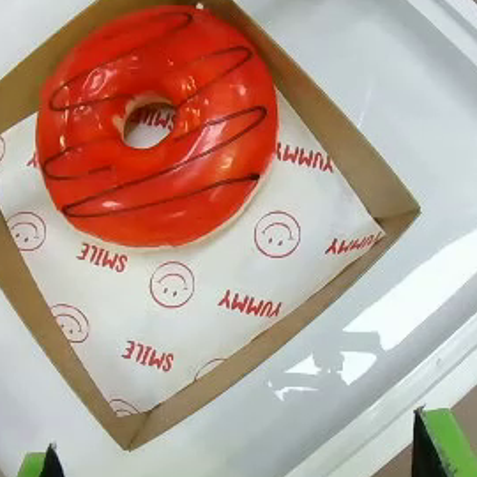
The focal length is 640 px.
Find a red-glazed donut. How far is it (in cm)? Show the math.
Pixel: (166, 195)
Opposite edges: (37, 126), (276, 126)
Size in pixels = 276 - 37 = 239 px
Actual size ≈ 8.8 cm
Distance from the camera = focal length × actual size / size in pixels = 640 × 8.8 / 239 = 23.6 cm
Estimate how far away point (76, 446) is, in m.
0.24
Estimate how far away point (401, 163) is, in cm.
23.5
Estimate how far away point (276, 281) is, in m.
0.24
